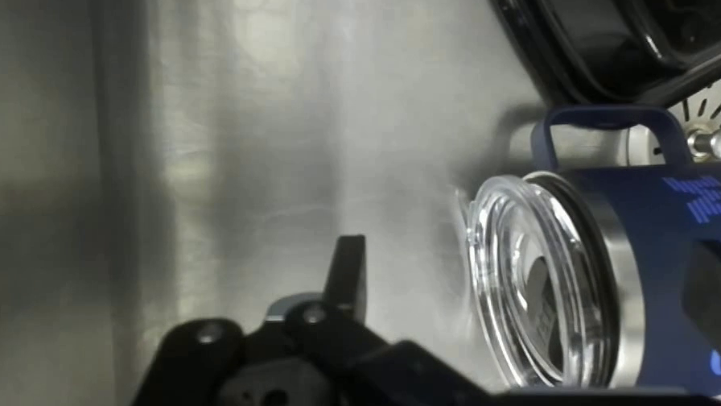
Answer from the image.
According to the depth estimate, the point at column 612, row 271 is 17 cm from the camera.
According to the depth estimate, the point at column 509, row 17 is 23 cm from the camera.
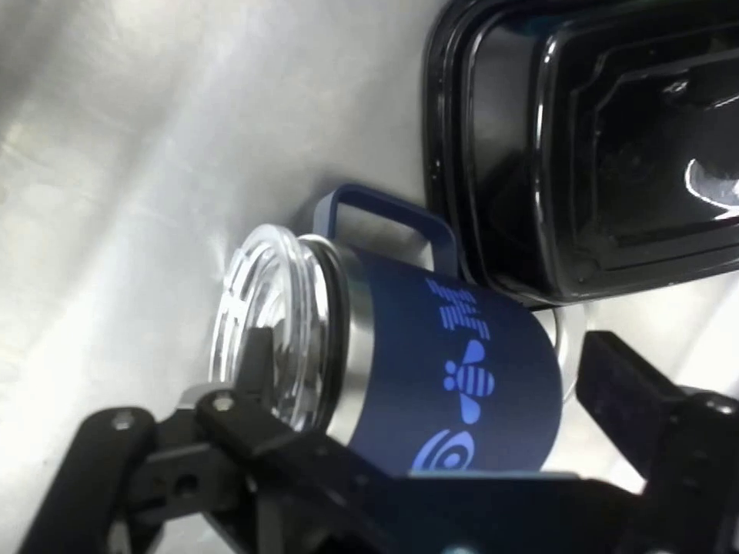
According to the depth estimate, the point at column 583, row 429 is 34 cm from the camera.
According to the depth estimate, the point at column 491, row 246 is 24 cm from the camera.
